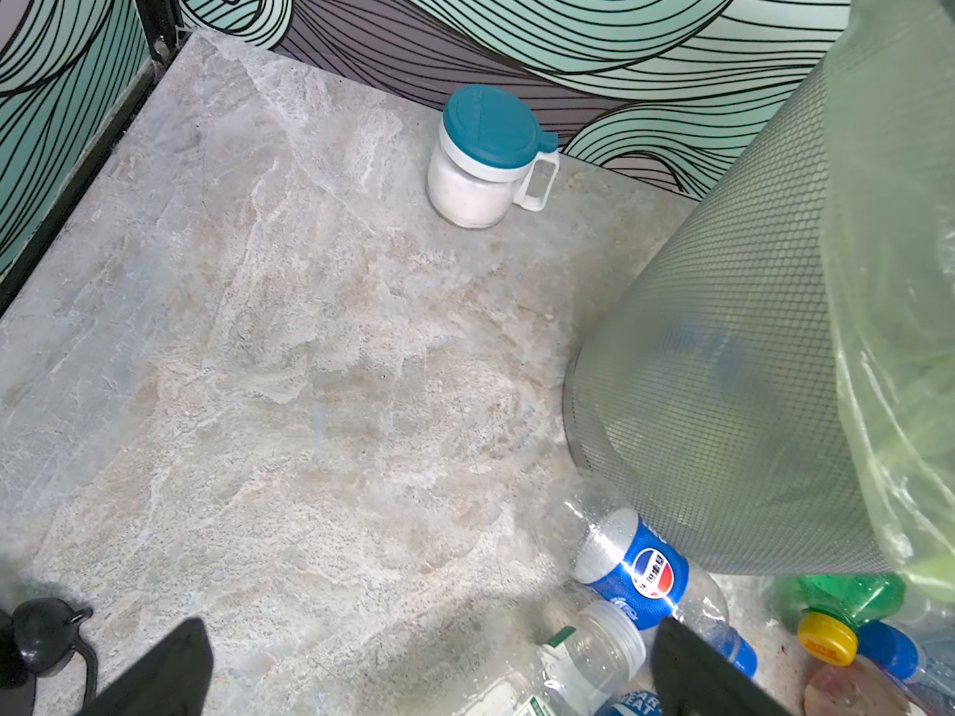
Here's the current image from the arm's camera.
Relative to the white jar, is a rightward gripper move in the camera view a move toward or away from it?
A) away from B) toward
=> B
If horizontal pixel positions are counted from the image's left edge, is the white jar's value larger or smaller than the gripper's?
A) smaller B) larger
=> B
